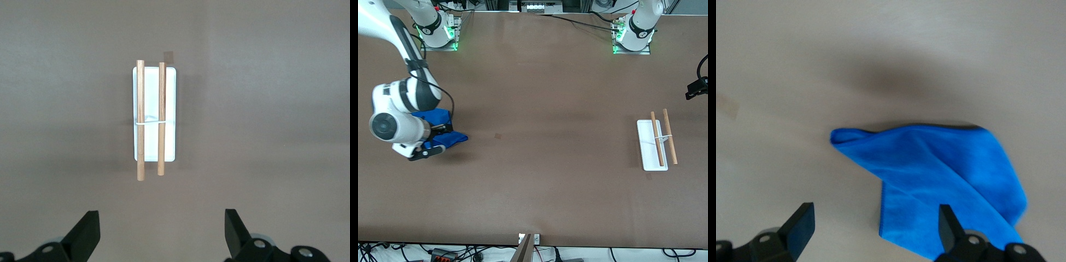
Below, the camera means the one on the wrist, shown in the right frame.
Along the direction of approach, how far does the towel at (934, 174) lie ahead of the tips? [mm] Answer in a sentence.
The approach depth from the fingertips to the towel at (934, 174) is about 90 mm.
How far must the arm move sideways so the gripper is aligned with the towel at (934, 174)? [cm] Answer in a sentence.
Lining my fingers up with the towel at (934, 174) takes a sideways move of 6.2 cm right.
